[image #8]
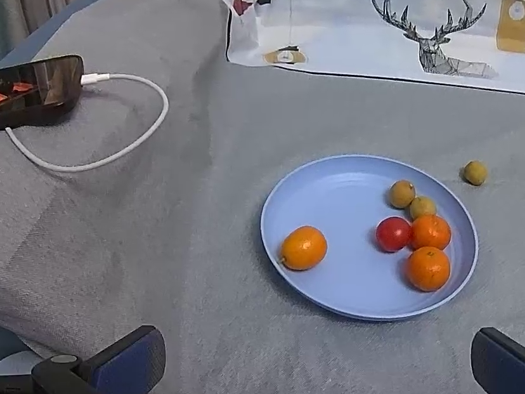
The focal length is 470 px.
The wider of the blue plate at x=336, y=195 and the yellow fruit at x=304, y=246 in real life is the blue plate.
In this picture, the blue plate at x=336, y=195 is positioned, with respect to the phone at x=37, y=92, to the right.
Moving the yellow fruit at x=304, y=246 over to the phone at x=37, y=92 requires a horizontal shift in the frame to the left.
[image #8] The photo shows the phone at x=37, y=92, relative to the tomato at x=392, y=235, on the left.
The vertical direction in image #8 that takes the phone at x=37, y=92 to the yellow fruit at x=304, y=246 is down.
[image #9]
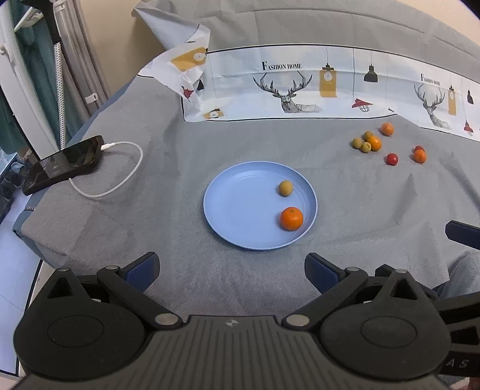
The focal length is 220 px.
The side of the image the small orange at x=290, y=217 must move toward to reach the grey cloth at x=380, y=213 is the right.
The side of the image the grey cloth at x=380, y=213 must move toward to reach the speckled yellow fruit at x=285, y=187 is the left.
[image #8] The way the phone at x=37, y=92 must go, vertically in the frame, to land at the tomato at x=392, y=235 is down.
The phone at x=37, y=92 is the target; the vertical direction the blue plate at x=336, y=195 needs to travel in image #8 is up.
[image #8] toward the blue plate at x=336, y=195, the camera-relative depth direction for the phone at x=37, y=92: farther
